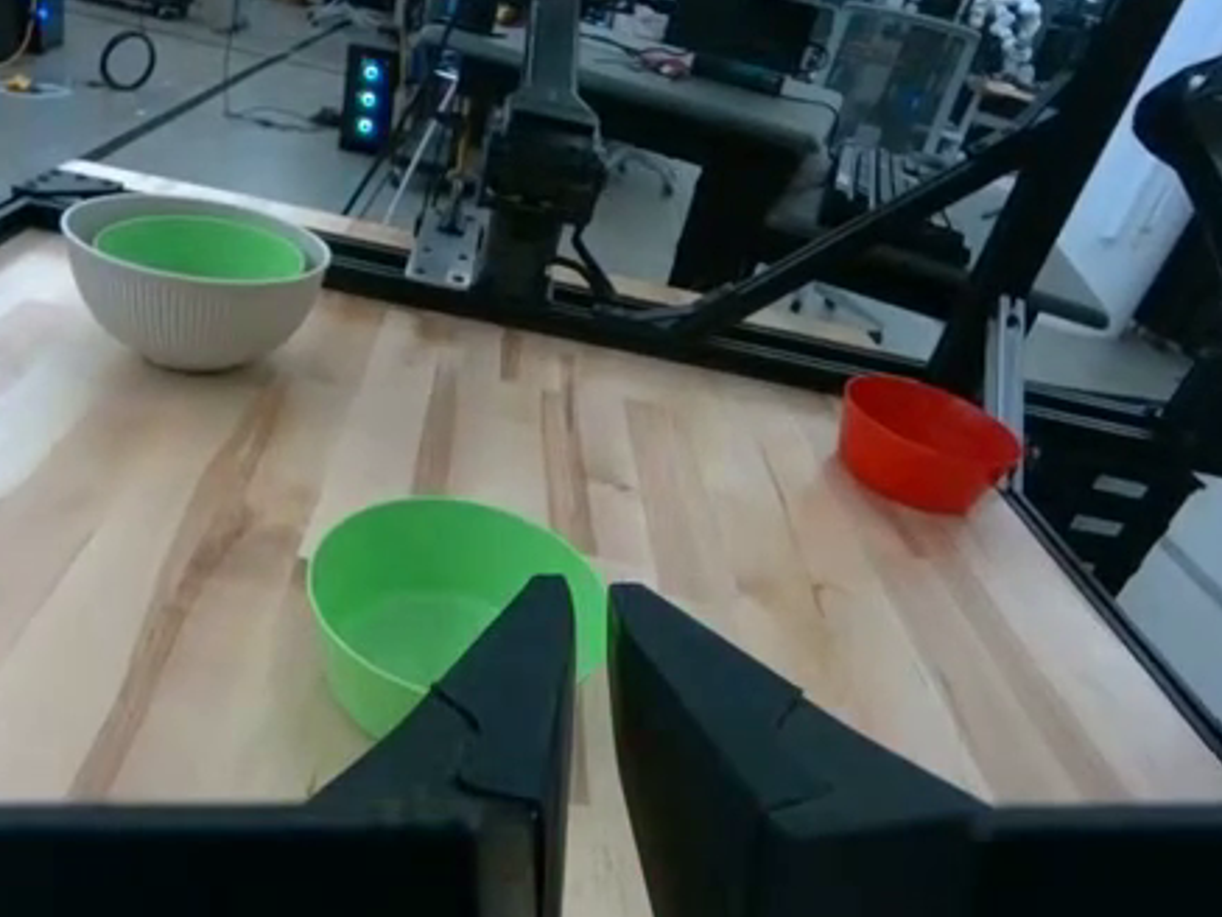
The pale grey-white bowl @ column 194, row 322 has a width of 12.7 centimeters.
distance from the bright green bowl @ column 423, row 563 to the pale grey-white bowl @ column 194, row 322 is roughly 19.7 centimeters
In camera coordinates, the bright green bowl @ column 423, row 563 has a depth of 40.1 centimeters.
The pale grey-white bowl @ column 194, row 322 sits 48.7 centimeters from the camera.
